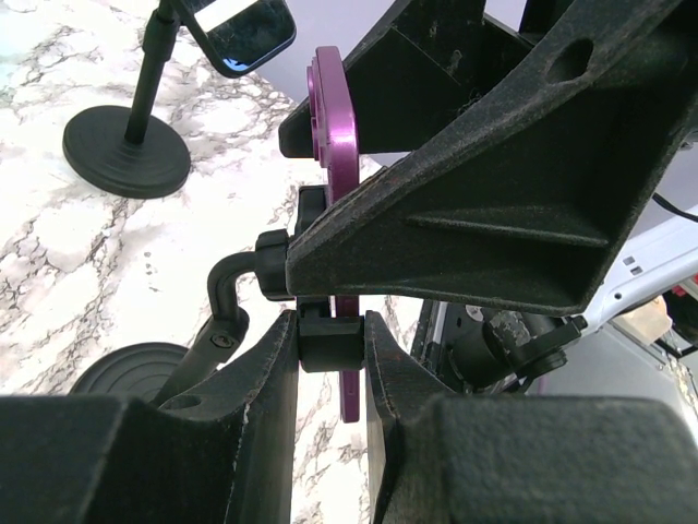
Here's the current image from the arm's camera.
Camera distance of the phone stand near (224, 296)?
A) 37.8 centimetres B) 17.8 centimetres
B
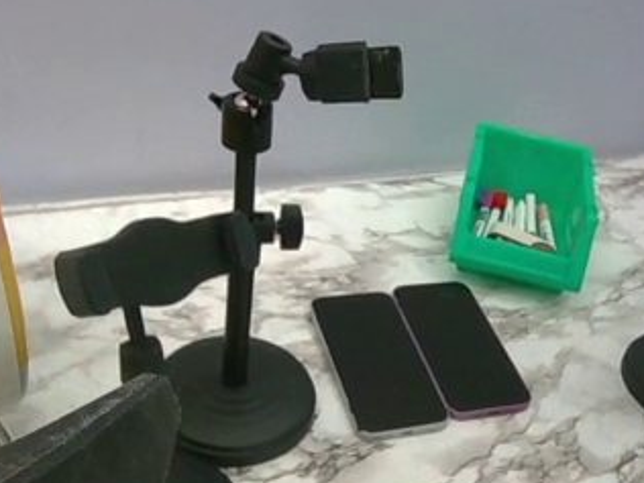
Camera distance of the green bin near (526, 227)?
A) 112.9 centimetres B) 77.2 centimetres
B
